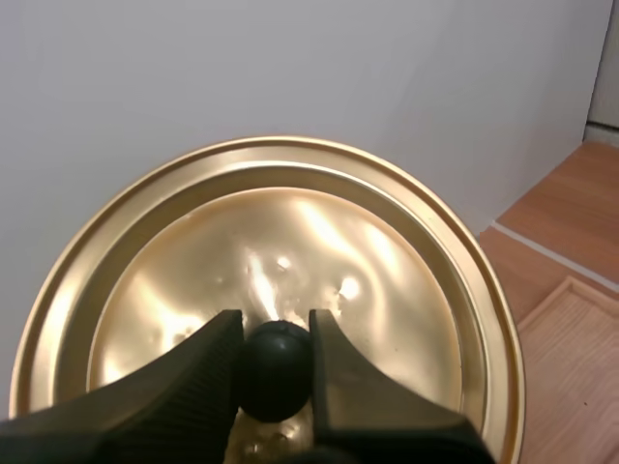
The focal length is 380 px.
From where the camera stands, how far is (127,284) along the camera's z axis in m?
0.142

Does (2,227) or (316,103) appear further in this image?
(316,103)

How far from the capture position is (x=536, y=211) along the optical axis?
0.637m

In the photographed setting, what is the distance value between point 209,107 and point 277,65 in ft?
0.206

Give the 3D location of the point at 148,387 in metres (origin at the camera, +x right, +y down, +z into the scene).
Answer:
(-0.033, 0.030, 0.072)

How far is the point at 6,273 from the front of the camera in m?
0.251

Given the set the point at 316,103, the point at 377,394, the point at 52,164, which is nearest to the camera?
the point at 377,394

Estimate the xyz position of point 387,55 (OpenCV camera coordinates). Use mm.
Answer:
(66, -163, 347)

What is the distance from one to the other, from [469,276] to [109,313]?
0.133 m

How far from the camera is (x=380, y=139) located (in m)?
0.398

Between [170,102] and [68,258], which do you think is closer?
[68,258]

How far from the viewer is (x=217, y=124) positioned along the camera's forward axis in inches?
11.25

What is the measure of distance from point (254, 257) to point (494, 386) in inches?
3.77

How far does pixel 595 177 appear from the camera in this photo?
0.643 m

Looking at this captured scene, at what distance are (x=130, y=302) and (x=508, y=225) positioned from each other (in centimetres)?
63.5

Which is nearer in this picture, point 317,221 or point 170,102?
point 317,221

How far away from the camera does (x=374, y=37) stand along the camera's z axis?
0.329m

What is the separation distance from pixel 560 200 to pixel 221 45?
61.6cm

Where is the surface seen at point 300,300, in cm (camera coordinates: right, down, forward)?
(-0.6, 2.6, 14.1)

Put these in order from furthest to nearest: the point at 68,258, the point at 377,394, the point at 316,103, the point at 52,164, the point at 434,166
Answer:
the point at 434,166 → the point at 316,103 → the point at 52,164 → the point at 68,258 → the point at 377,394

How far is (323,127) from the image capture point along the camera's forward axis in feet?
1.136

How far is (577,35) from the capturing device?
1.690 feet

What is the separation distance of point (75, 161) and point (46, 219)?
46 millimetres
